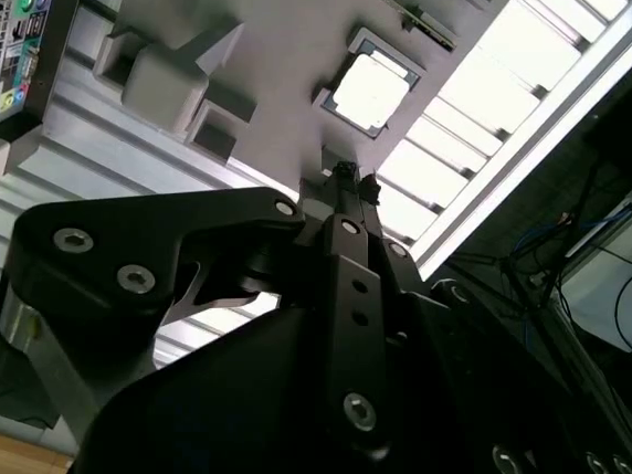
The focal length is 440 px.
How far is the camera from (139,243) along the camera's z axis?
0.082 meters

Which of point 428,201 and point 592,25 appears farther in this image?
point 428,201

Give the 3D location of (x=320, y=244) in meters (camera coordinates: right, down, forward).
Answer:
(0.001, 0.002, 0.117)

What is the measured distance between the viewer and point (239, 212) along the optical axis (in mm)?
105

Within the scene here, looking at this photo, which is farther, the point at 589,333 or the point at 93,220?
the point at 589,333

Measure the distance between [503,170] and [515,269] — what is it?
1158 mm

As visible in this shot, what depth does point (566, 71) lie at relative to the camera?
315mm

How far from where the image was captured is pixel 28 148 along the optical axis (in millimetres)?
321

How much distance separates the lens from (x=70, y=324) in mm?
71

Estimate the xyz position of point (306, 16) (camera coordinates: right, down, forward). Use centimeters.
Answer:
(-0.6, -14.9, 29.2)

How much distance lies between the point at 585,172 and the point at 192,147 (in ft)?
4.276

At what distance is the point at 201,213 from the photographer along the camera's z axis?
9.9 cm

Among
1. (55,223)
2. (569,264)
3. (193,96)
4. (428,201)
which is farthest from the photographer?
(569,264)

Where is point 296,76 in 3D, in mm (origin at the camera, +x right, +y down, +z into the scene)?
(-14, -116, 314)

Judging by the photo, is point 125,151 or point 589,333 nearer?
point 125,151

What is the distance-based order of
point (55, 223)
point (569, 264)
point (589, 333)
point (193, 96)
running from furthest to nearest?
point (589, 333)
point (569, 264)
point (193, 96)
point (55, 223)

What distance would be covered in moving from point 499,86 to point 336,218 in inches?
10.28

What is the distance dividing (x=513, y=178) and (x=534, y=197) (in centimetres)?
107.0

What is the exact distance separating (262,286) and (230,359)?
44mm

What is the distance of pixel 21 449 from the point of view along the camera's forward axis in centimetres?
80.3

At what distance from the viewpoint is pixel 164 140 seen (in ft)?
1.148

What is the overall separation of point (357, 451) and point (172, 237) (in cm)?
5.3

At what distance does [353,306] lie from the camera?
0.086 m
